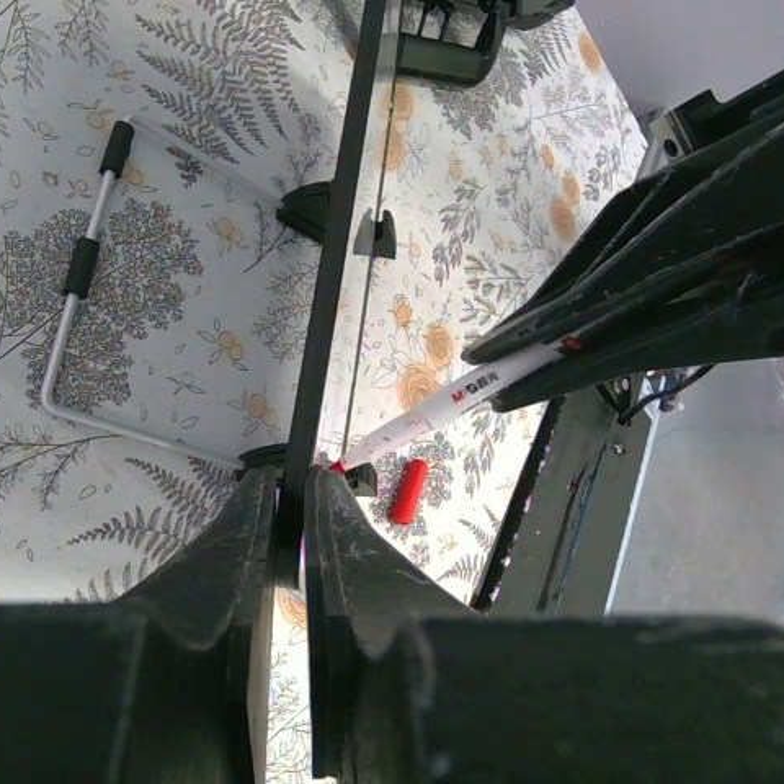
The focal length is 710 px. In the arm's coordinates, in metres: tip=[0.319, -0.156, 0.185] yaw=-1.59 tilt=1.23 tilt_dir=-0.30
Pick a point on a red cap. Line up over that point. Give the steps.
Red cap: pixel (414, 481)
Going straight down, the gripper lands at: (34, 532)
Offset right in the image ≈ 0.215 m
Offset up in the image ≈ 0.041 m
Image right, in the arm's axes = (cos(yaw), sin(yaw)) = (cos(-1.59), sin(-1.59)) = (-0.019, -1.000)
Image up, in the arm's axes = (-sin(yaw), cos(yaw)) = (1.000, -0.019)
Move = offset right · image right + offset up · image up = 0.215 · (-0.019, -1.000) + 0.041 · (1.000, -0.019) = (0.037, -0.216) m
Goal = tip + move = (0.319, -0.156) + (0.037, -0.216) = (0.356, -0.372) m
Length of the move = √(0.037² + (-0.216)²) = 0.219 m
Lined up already (within 0.02 m)? 0.219 ≥ 0.02, so no
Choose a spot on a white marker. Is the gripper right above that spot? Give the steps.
White marker: pixel (471, 391)
Going straight down, the gripper lands at: (34, 532)
Offset right in the image ≈ 0.071 m
Offset up in the image ≈ 0.036 m
Image right, in the arm's axes = (cos(yaw), sin(yaw)) = (cos(-1.59), sin(-1.59)) = (-0.019, -1.000)
Image up, in the arm's axes = (-sin(yaw), cos(yaw)) = (1.000, -0.019)
Move = offset right · image right + offset up · image up = 0.071 · (-0.019, -1.000) + 0.036 · (1.000, -0.019) = (0.035, -0.072) m
Goal = tip + move = (0.319, -0.156) + (0.035, -0.072) = (0.354, -0.228) m
Length of the move = √(0.035² + (-0.072)²) = 0.080 m
Lined up (within 0.02 m)? 0.080 ≥ 0.02, so no
